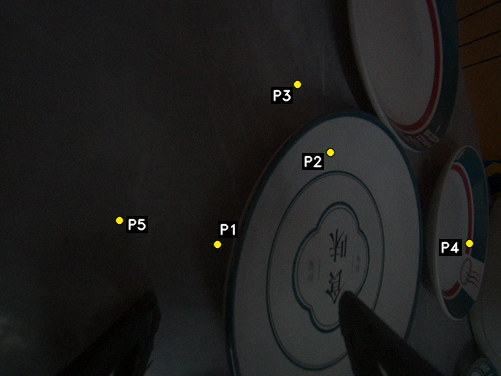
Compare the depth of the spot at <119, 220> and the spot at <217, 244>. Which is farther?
the spot at <217, 244>
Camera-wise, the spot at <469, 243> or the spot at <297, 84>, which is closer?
the spot at <297, 84>
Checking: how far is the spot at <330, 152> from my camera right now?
14.8 centimetres
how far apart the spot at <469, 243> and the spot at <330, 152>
33.7 centimetres
